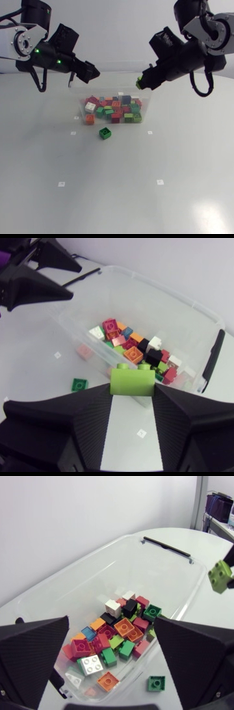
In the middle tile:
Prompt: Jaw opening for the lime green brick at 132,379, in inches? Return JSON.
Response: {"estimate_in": 0.7}

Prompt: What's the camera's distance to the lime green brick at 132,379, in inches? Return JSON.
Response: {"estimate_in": 4.0}

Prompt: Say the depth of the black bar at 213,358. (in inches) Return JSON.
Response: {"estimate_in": 6.8}

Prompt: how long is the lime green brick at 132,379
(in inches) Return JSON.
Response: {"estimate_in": 1.2}

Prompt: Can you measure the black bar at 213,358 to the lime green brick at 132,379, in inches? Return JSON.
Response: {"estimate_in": 5.0}

